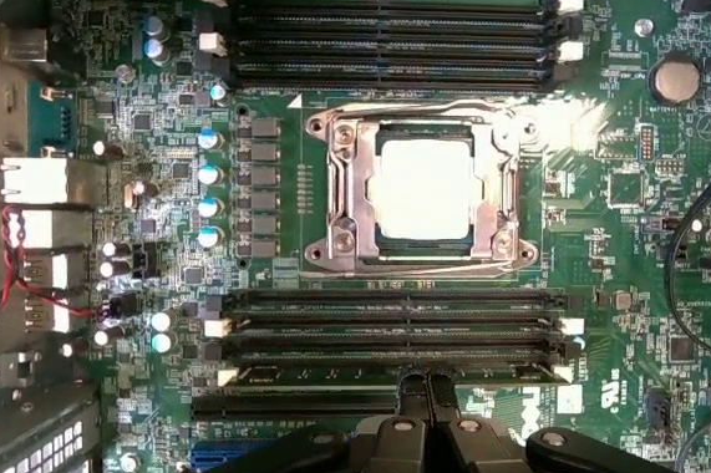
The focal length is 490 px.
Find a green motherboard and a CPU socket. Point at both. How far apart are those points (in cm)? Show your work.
Green motherboard: pixel (616, 158), depth ≈ 21.9 cm
CPU socket: pixel (422, 176), depth ≈ 20.9 cm
Offset in the image plane ≈ 8.8 cm
Depth offset = 21.9 - 20.9 = 1.0 cm
Straight-line distance = sqrt(offset in the image plane^2 + depth offset^2) = sqrt(8.8^2 + 1.0^2) = 8.9 cm
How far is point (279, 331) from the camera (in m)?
0.215
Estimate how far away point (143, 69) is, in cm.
21.0
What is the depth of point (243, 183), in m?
0.212
